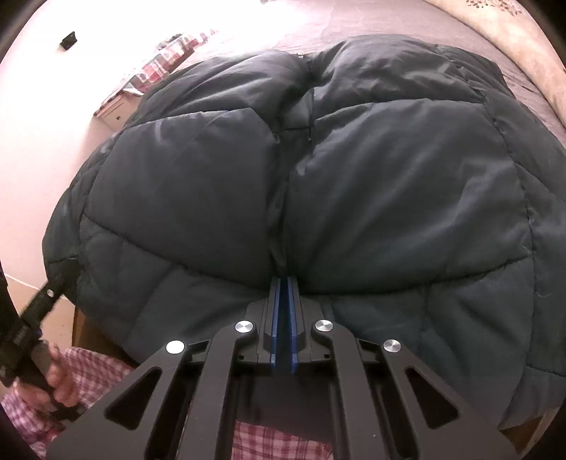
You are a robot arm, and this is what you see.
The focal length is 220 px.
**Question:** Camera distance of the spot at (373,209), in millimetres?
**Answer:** Depth: 93mm.

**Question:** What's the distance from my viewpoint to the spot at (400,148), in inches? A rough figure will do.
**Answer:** Maybe 4in.

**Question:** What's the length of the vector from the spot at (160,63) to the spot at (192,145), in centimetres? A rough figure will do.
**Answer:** Close to 165cm.

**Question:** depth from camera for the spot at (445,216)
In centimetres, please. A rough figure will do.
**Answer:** Depth: 8cm.

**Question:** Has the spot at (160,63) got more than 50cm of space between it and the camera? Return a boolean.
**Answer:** true

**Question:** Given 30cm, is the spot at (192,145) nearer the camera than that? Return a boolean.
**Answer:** true

